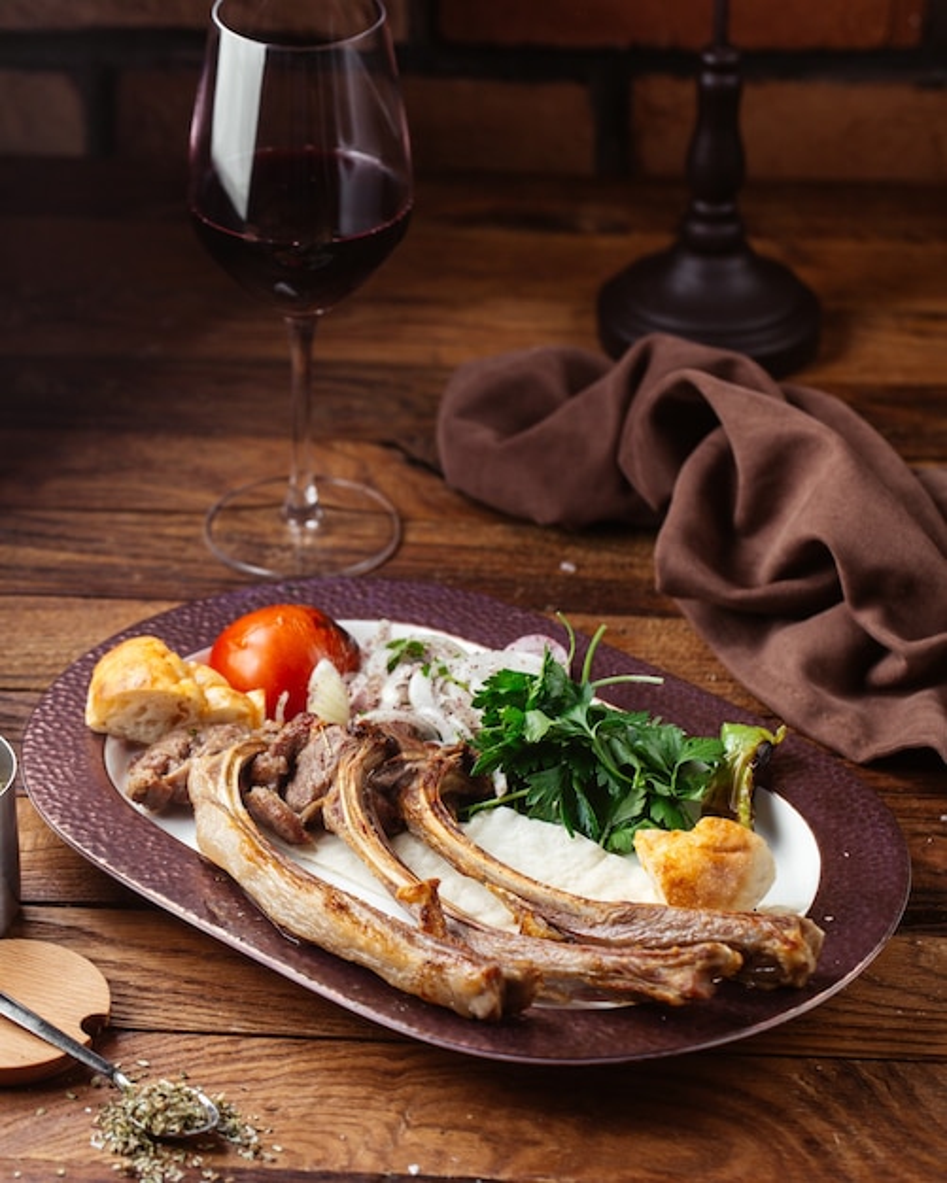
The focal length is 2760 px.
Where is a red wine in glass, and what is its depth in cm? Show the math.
Pixel: (305, 225)
Endpoints: (203, 242), (409, 210)
Apparent size = √((409 - 203)² + (242 - 210)²) = 208 px
Actual size ≈ 9.1 cm
Distance = focal length × actual size / apparent size = 2760 × 9.1 / 208 = 120.8 cm
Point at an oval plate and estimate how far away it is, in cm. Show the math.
Pixel: (537, 1032)
Endpoints: (23, 753), (893, 926)
Apparent size = √((893 - 23)² + (926 - 753)²) = 887 px
Actual size ≈ 33.7 cm
Distance = focal length × actual size / apparent size = 2760 × 33.7 / 887 = 104.9 cm
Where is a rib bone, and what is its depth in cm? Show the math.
Pixel: (611, 921)
Endpoints: (403, 815), (808, 974)
Apparent size = √((808 - 403)² + (974 - 815)²) = 435 px
Actual size ≈ 15.7 cm
Distance = focal length × actual size / apparent size = 2760 × 15.7 / 435 = 99.6 cm
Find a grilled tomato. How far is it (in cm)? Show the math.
Pixel: (282, 652)
Endpoints: (208, 664), (356, 643)
Apparent size = √((356 - 208)² + (664 - 643)²) = 149 px
Actual size ≈ 6.2 cm
Distance = focal length × actual size / apparent size = 2760 × 6.2 / 149 = 114.8 cm
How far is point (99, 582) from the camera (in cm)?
129.0
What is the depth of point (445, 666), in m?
1.141
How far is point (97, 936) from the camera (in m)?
1.059
